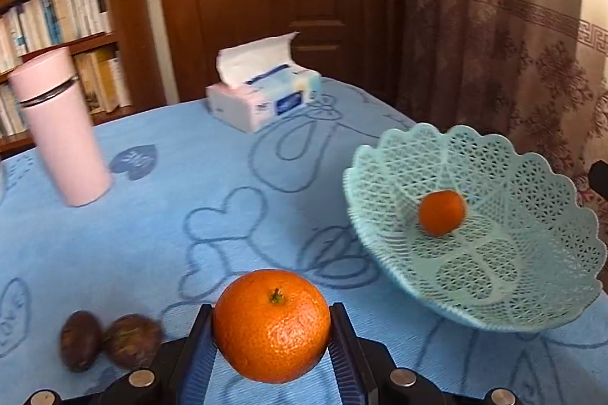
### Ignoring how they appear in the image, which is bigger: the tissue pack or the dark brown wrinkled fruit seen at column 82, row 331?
The tissue pack

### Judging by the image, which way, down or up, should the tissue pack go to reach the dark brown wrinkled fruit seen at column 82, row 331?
Down

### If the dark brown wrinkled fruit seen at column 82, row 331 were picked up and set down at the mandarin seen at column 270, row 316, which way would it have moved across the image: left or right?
Right

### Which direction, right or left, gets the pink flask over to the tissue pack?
Right

